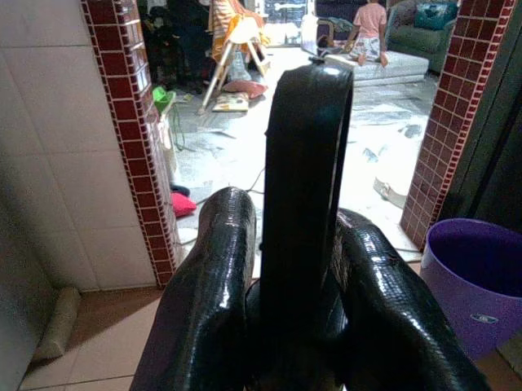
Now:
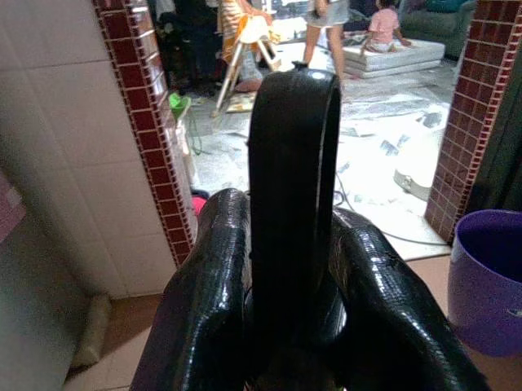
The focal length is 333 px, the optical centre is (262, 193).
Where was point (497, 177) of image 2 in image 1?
[470, 188]
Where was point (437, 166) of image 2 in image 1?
[414, 175]
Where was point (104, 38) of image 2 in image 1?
[87, 22]
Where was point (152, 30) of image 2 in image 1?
[138, 19]
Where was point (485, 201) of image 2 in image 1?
[457, 211]
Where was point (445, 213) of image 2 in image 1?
[420, 221]
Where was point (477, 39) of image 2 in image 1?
[456, 54]
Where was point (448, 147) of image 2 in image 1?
[425, 157]
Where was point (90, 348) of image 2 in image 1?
[55, 341]
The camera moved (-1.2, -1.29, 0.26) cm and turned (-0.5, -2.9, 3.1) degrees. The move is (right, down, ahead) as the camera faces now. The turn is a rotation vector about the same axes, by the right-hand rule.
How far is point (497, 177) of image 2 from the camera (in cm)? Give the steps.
In image 1: (470, 188)
Lens distortion: small
With the camera's turn undone = (470, 188) rotated by (0.5, 2.9, -3.1) degrees = (494, 173)
Parallax in y = 173 - 177 = -4 px, too small to triangulate
Depth by eye ≈ 104.0 cm
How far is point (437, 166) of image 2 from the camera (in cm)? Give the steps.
In image 1: (414, 175)
Lens distortion: small
With the camera's turn undone = (414, 175) rotated by (0.5, 2.9, -3.1) degrees = (434, 163)
Parallax in x = 434 - 437 = -3 px, too small to triangulate
Depth by eye ≈ 119.4 cm
